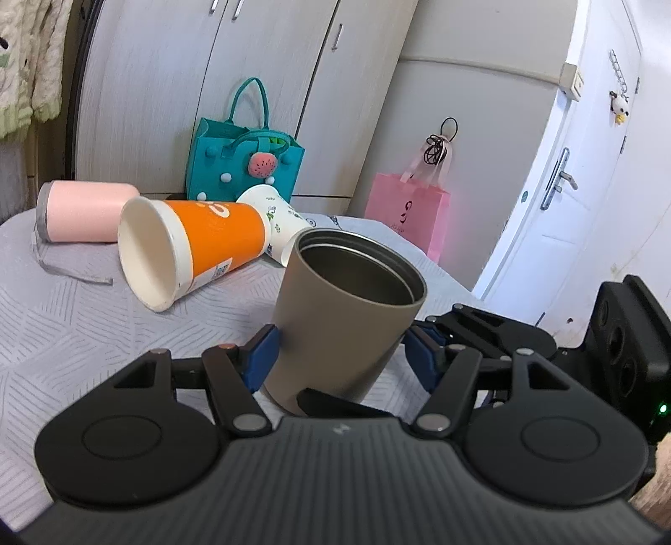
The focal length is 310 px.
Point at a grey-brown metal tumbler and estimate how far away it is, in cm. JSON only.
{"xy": [347, 310], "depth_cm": 13.1}
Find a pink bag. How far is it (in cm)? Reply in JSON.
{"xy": [406, 213], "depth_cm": 102.9}
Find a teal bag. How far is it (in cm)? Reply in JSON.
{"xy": [243, 154], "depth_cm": 73.2}
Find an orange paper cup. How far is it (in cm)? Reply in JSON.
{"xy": [189, 247], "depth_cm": 20.7}
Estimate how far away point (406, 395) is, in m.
0.229
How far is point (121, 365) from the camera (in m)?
0.162
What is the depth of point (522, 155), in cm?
74.9
